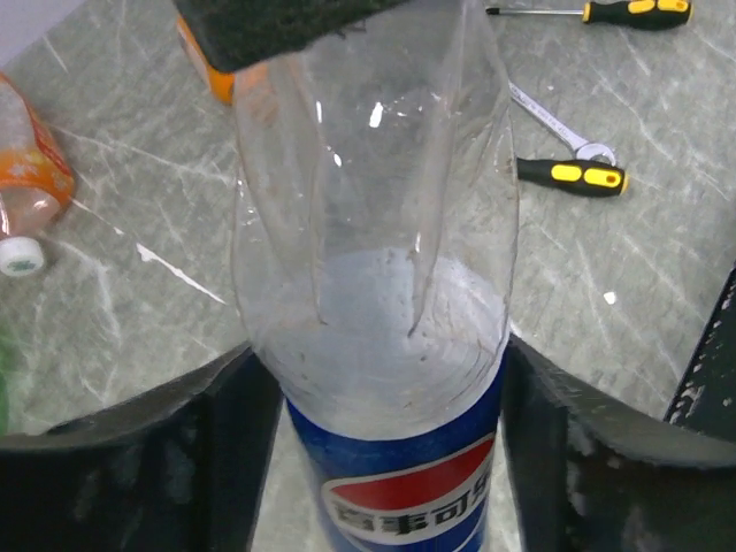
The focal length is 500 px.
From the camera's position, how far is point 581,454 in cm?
8.1

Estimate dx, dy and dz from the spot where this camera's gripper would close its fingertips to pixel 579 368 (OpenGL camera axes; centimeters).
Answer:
(15.2, -5.1, -21.1)

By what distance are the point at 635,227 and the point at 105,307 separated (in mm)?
445

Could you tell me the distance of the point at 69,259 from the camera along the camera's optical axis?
0.45 m

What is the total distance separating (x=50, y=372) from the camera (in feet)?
1.33

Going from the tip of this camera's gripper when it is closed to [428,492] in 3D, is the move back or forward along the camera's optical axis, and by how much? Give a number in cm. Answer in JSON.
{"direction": "back", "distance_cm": 2.8}

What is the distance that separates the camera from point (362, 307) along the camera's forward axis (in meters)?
0.11

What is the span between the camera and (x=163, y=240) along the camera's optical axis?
44.2cm

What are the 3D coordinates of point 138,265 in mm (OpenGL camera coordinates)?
(-193, 9, -436)

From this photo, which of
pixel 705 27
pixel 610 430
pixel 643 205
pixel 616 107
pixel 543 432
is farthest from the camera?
pixel 705 27

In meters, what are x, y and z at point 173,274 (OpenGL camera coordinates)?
(-0.161, 0.001, -0.429)

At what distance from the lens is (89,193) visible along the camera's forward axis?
47.1 cm

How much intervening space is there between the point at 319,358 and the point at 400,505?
4.4 cm

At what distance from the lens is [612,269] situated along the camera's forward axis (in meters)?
0.39

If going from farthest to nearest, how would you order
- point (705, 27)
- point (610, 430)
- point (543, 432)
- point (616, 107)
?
point (705, 27) > point (616, 107) > point (543, 432) > point (610, 430)

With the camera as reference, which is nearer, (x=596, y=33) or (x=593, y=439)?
(x=593, y=439)

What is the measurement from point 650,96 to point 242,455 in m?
0.49

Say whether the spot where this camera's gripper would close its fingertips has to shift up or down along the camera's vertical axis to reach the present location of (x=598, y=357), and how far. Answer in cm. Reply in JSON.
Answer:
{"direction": "down", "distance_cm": 4.3}

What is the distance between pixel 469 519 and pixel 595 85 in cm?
45.3

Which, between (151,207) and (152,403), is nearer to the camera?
(152,403)

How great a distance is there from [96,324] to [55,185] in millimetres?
124

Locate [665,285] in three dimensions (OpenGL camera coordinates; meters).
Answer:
(0.238, -0.008, -0.377)

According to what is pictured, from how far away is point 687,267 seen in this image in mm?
381

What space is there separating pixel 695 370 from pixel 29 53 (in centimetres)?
70.3

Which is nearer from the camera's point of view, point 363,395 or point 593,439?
point 593,439

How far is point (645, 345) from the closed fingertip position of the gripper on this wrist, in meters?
0.30

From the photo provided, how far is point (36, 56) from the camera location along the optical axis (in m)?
0.55
